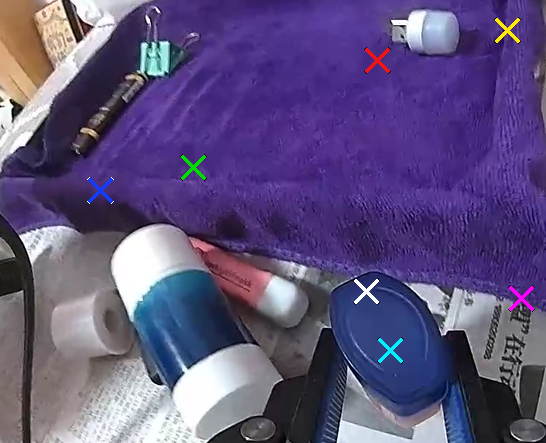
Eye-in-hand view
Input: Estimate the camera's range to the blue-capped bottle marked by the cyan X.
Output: 9.6 cm
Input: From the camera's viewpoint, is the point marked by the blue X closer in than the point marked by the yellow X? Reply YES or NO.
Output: NO
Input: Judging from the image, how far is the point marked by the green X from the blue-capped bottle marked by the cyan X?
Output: 17.3 cm
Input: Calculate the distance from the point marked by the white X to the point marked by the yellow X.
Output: 14.7 cm
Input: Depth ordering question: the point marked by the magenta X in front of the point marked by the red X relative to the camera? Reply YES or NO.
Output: YES
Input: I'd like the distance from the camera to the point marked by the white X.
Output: 11.1 cm
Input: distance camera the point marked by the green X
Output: 24.4 cm
